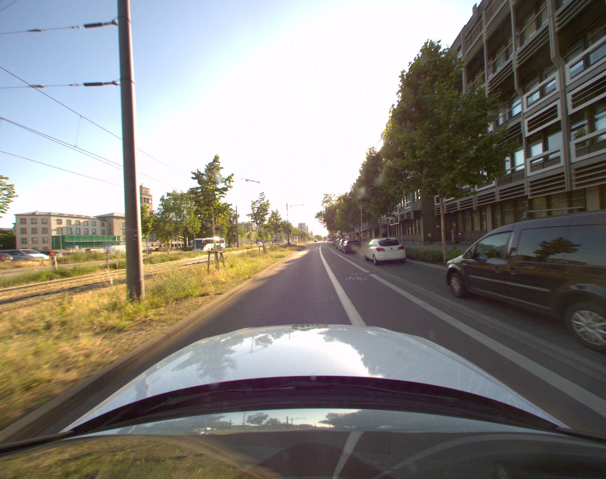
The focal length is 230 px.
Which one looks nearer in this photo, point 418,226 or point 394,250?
point 394,250

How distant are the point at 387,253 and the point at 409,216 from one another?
71.6 ft

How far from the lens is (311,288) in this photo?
7354 millimetres

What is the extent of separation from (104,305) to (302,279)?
602 cm

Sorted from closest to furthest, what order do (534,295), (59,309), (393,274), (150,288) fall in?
(534,295) < (59,309) < (150,288) < (393,274)

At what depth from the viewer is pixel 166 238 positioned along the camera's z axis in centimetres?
7496

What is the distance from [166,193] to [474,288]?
294ft

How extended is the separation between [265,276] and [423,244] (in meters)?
23.3

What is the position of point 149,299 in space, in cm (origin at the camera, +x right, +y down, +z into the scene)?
(-417, 161, 599)

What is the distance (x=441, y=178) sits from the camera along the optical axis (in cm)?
918

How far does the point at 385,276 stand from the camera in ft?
30.0

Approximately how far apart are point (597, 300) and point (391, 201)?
17.7 metres

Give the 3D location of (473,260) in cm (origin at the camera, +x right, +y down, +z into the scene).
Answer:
(368, 48, 502)

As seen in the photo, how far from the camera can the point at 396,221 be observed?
33.8 metres

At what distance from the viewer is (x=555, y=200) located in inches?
557

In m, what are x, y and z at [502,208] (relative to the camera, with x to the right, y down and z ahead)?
(15.56, -2.35, 18.11)

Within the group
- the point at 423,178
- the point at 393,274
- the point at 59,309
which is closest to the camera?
the point at 59,309

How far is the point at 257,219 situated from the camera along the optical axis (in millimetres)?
22049

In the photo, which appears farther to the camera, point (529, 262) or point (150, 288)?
point (150, 288)

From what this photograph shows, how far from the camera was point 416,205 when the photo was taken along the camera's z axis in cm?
2853

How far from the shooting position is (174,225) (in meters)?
75.2

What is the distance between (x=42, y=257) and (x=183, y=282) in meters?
35.3

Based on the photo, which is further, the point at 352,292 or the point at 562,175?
the point at 562,175
